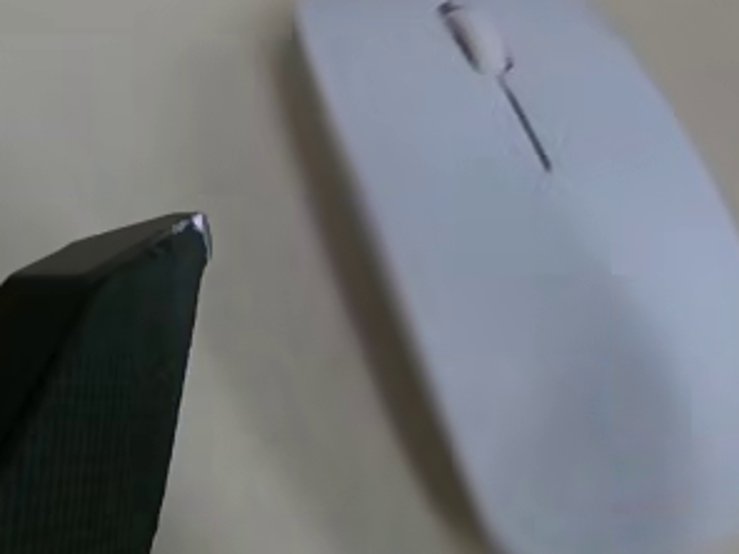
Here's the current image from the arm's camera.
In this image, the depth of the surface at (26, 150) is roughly 144 millimetres.
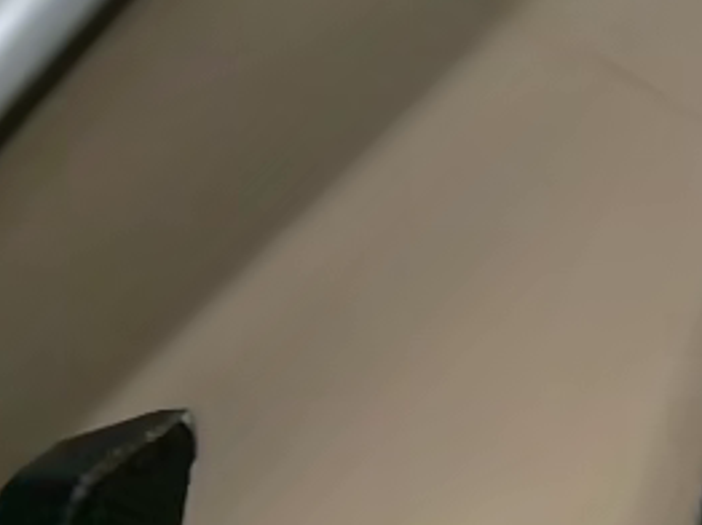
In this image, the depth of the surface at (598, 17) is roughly 365 millimetres.
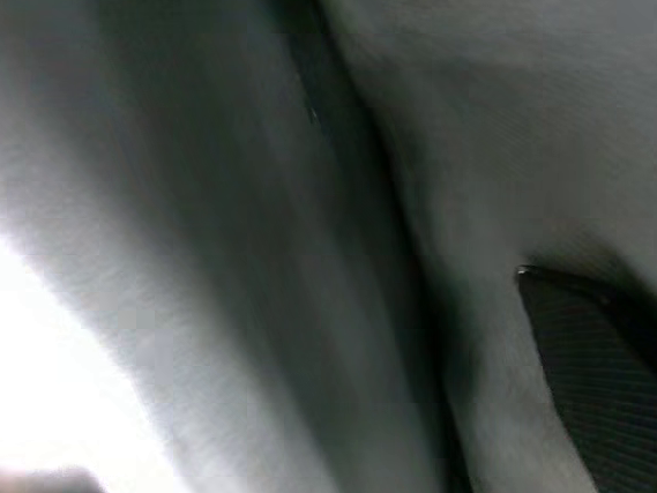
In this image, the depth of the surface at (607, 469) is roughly 71 millimetres.
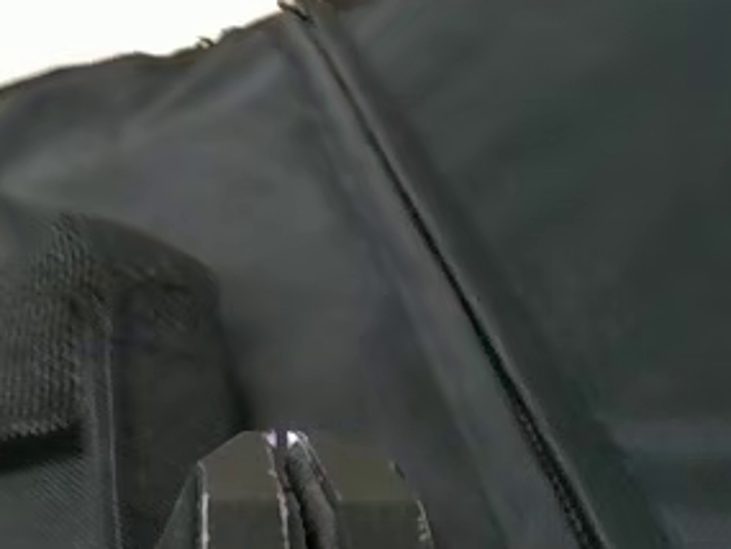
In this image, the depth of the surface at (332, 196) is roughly 215 millimetres.
